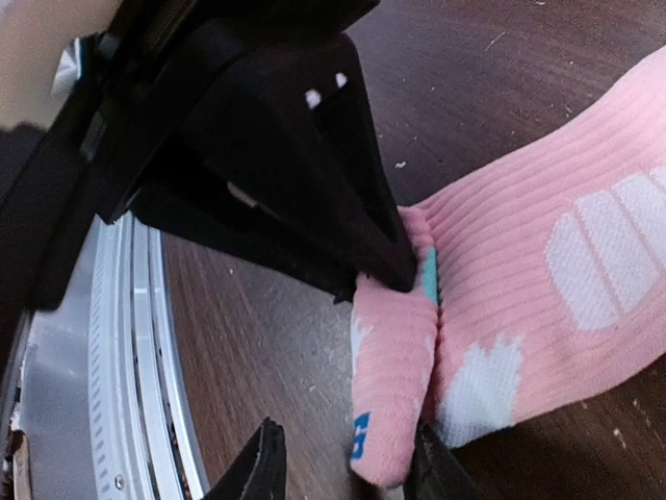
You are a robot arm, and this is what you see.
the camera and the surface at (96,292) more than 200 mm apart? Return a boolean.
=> True
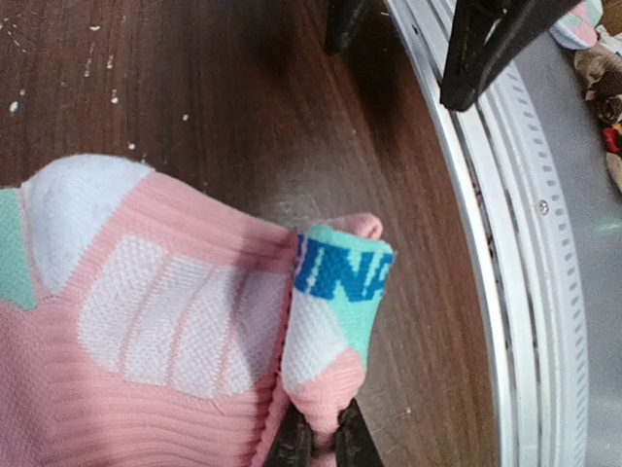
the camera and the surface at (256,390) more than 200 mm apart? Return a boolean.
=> False
